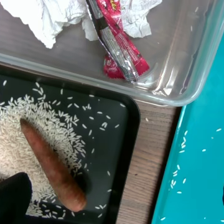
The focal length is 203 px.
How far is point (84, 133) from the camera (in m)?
0.250
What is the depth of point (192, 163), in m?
0.262
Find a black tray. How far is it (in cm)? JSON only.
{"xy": [115, 137], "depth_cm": 25.4}
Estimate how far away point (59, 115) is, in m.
0.246
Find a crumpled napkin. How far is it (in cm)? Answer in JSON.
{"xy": [47, 15], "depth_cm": 19.9}
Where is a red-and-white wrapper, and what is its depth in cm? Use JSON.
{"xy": [118, 52], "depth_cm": 20.3}
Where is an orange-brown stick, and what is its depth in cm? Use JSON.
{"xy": [50, 164], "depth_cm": 22.9}
